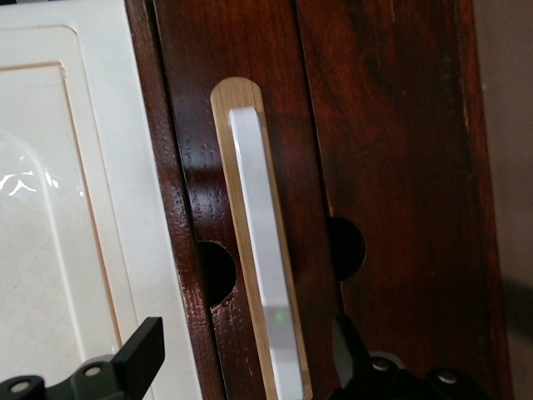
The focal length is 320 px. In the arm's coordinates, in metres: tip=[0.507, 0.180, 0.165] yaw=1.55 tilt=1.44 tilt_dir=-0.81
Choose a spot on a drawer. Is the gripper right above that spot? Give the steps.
Drawer: pixel (391, 167)
Going straight down, the gripper lands at: (269, 303)
Offset right in the picture ≈ -0.058 m, after correcting for the viewing angle (in raw pixels, the point is right of the landing spot)
Offset up in the picture ≈ 0.021 m
Picture right, in the arm's axes = (cos(yaw), sin(yaw)) = (cos(1.55), sin(1.55)) = (0.021, 1.000)
Picture up, in the arm's axes = (-sin(yaw), cos(yaw)) = (-1.000, 0.021)
Move = offset right * picture right + offset up * picture up = -0.058 * (0.021, 1.000) + 0.021 * (-1.000, 0.021) = (-0.022, -0.058) m
Goal = tip + move = (0.507, 0.180) + (-0.022, -0.058) = (0.485, 0.122) m
Length of the move = sqrt((-0.022)^2 + (-0.058)^2) = 0.062 m
Lined up (within 0.02 m)? 0.062 >= 0.02, so no
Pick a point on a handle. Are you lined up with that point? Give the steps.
Handle: pixel (262, 251)
Going straight down, the gripper lands at: (269, 303)
Offset right in the picture ≈ -0.020 m
Offset up in the picture ≈ 0.020 m
Picture right, in the arm's axes = (cos(yaw), sin(yaw)) = (cos(1.55), sin(1.55)) = (0.021, 1.000)
Picture up, in the arm's axes = (-sin(yaw), cos(yaw)) = (-1.000, 0.021)
Move = offset right * picture right + offset up * picture up = -0.020 * (0.021, 1.000) + 0.020 * (-1.000, 0.021) = (-0.020, -0.020) m
Goal = tip + move = (0.507, 0.180) + (-0.020, -0.020) = (0.487, 0.160) m
Length of the move = sqrt((-0.020)^2 + (-0.020)^2) = 0.028 m
Lined up (within 0.02 m)? 0.028 >= 0.02, so no
